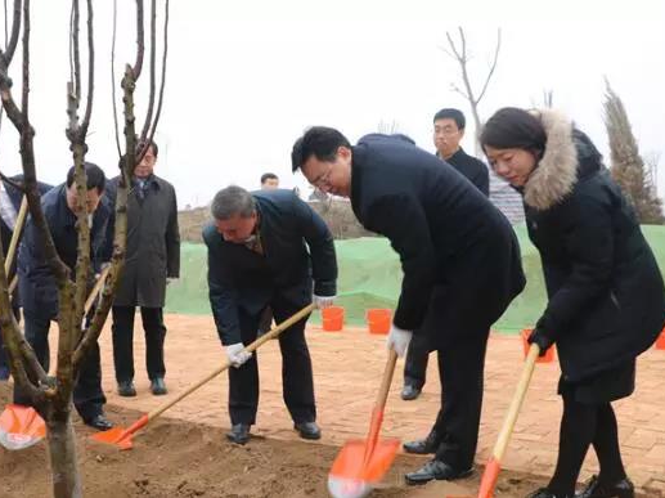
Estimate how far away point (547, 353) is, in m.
5.797
